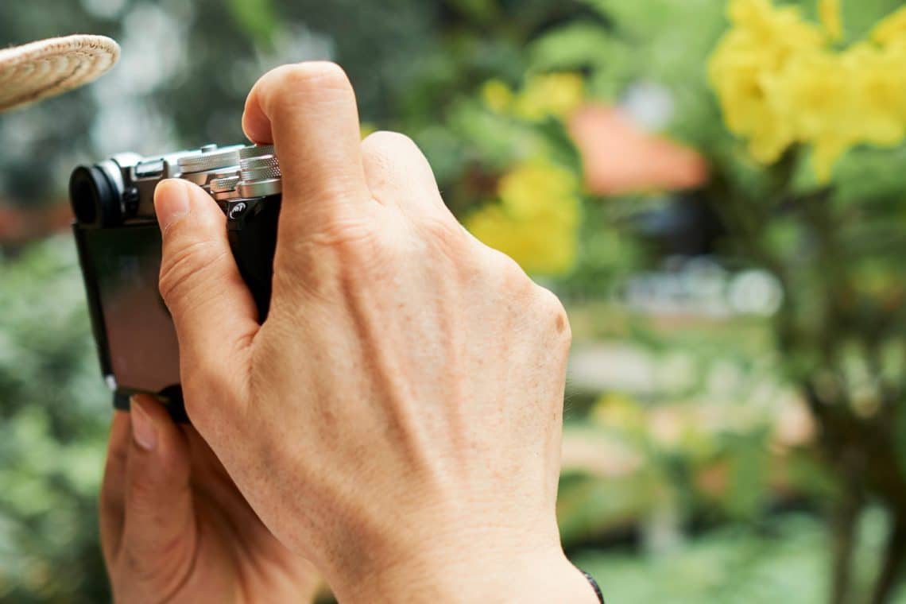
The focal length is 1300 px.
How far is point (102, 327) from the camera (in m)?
0.423
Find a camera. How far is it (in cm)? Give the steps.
Position in the image: (140, 242)
Opposite edges: (104, 378), (218, 148)
Size in pixels = sqrt((218 - 104)^2 + (378 - 148)^2) = 257 px
True size: about 8.0 cm
Distance from the camera = focal length * true size / size in pixels = 1300 * 8.0 / 257 = 40.5 cm
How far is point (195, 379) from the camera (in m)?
0.339
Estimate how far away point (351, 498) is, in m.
0.325
